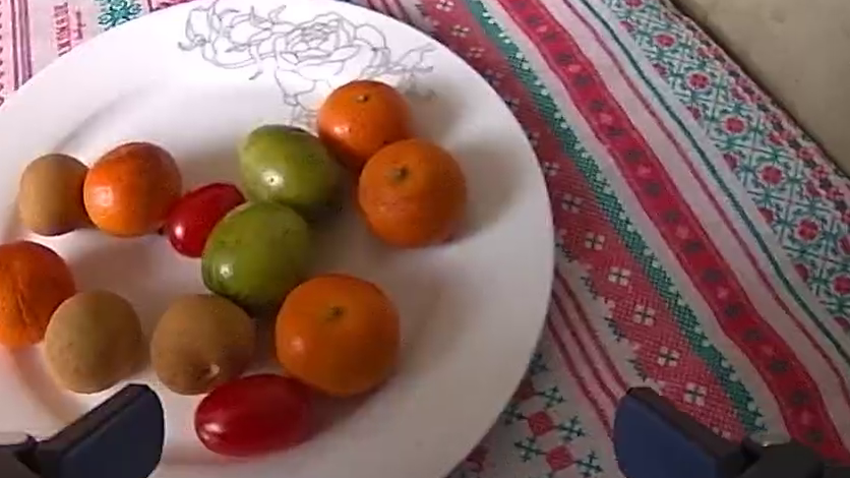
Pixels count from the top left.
Query: Turning the image 90 degrees counterclockwise, in which half would the white plate @ (186,76) land, bottom or top? Format: JSON
Result: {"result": "bottom"}
Query: After flipping this image so top swaps with bottom, is the white plate @ (186,76) on the right or left? Format: JSON
Result: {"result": "left"}
